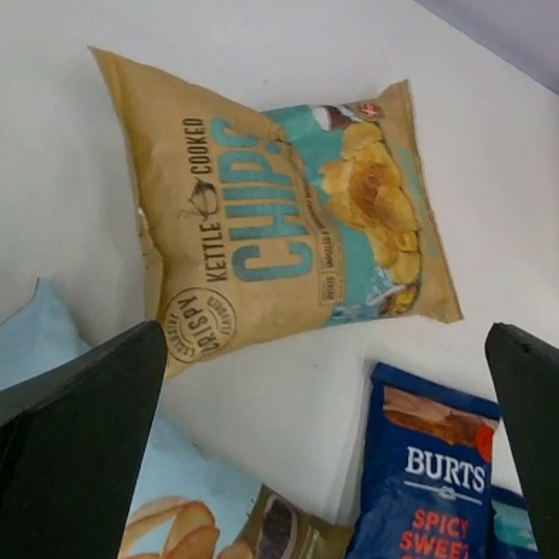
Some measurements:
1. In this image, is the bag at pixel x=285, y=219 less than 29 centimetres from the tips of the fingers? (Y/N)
Y
